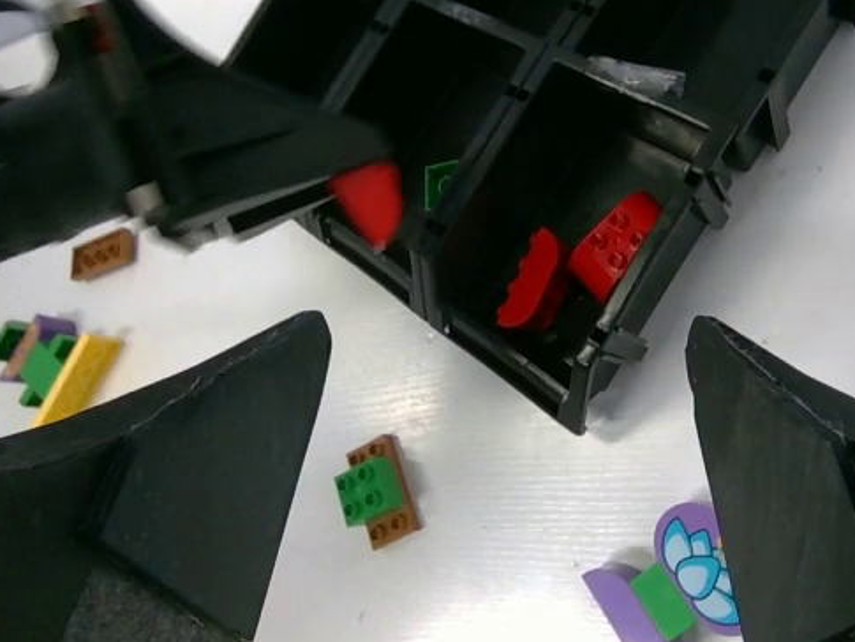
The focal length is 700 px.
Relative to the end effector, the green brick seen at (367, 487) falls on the left.
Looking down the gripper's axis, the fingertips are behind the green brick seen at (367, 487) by 77 millimeters.
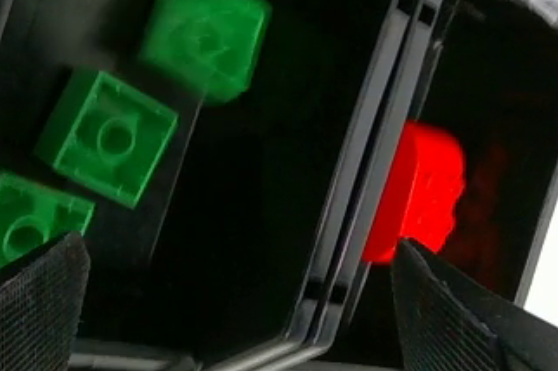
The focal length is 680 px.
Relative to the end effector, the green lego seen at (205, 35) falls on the left.
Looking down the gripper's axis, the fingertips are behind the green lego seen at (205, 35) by 91 millimeters.
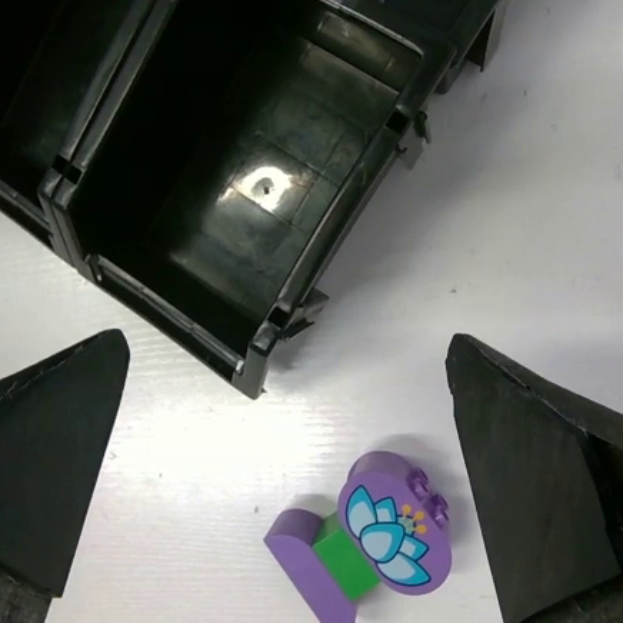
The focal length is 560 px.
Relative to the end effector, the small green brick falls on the right.
